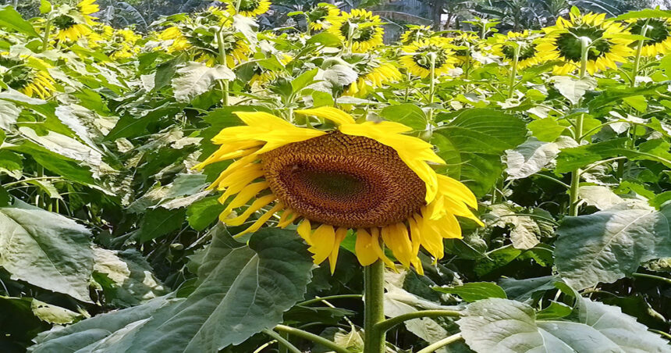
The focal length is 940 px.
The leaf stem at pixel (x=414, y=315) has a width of 7 millimeters.
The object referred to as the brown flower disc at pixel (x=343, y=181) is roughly 189 millimeters long.
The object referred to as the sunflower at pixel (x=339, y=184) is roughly 315 millimeters long.
